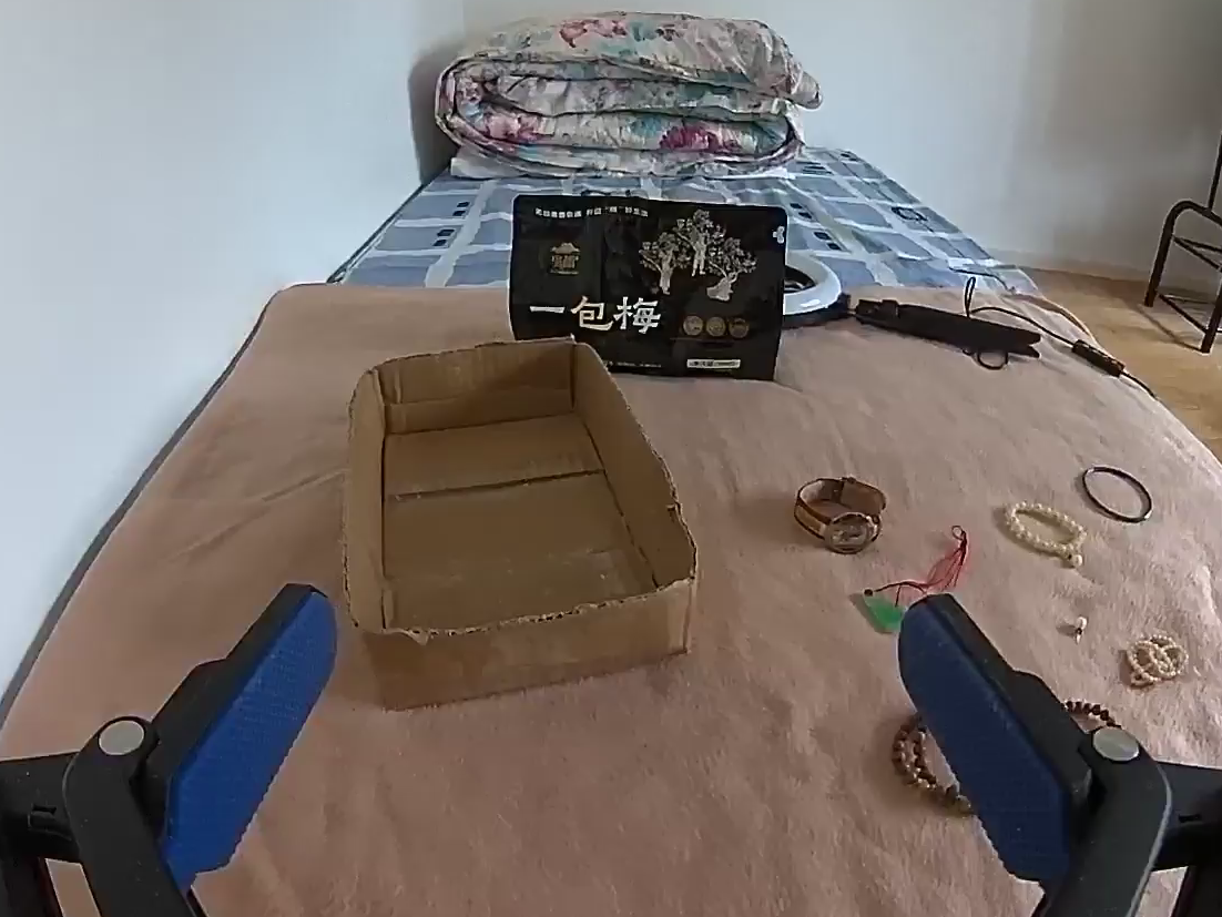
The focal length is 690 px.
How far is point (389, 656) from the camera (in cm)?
28.2
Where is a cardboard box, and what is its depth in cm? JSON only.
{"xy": [518, 543], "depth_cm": 41.0}
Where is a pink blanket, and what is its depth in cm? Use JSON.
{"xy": [691, 858], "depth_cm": 24.6}
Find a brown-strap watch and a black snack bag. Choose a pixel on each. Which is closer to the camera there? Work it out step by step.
Brown-strap watch: at (838, 508), depth ≈ 44.4 cm
Black snack bag: at (672, 288), depth ≈ 57.5 cm
Comparison: 44.4 < 57.5
Closer to the camera: brown-strap watch
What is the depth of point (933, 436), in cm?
51.8
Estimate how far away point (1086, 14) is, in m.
1.44
